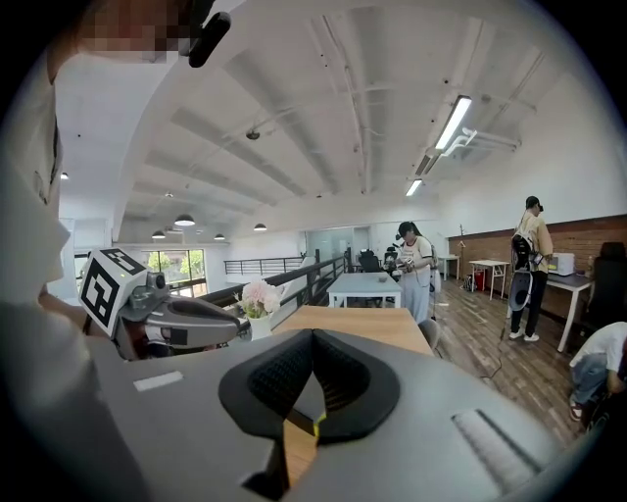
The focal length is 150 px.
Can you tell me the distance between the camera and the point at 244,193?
15.550ft

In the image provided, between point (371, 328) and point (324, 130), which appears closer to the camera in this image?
point (371, 328)

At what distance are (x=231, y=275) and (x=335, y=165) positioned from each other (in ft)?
21.580

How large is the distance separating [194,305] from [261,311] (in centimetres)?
21.3

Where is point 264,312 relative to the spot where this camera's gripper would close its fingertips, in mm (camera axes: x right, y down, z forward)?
(-121, 98, 255)

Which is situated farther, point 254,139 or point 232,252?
point 232,252

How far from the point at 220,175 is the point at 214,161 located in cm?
79.7

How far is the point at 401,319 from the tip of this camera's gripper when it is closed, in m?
0.924

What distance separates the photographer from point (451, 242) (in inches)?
161.34

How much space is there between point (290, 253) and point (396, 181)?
16.214 feet

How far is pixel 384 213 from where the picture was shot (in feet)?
17.483

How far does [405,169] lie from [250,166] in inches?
171.73

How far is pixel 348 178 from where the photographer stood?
14.902ft

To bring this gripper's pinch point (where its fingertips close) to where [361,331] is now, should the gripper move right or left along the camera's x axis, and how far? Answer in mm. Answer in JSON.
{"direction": "right", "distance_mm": 260}

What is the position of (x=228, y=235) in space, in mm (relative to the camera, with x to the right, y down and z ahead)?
(-4309, -949, 6942)

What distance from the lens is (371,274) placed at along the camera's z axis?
242.3cm

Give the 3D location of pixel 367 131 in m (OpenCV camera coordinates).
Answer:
(1.038, -2.334, 2.260)

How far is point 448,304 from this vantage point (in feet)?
7.356

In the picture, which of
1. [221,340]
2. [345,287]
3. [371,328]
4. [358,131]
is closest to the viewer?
[221,340]

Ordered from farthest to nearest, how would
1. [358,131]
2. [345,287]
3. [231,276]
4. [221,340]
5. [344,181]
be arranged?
[231,276] > [344,181] > [358,131] > [345,287] > [221,340]

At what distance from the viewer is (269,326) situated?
1.253ft

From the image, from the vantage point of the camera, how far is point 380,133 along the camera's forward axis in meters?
2.351

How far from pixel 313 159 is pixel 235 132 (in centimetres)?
188.9

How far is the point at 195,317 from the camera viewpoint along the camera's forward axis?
0.143 metres

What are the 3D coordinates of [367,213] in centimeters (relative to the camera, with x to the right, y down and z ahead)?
(214.9, -162.3, 554.3)

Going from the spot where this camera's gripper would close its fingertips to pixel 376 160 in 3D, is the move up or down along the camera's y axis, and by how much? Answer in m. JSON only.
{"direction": "up", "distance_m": 2.511}

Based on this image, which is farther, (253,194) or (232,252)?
(232,252)
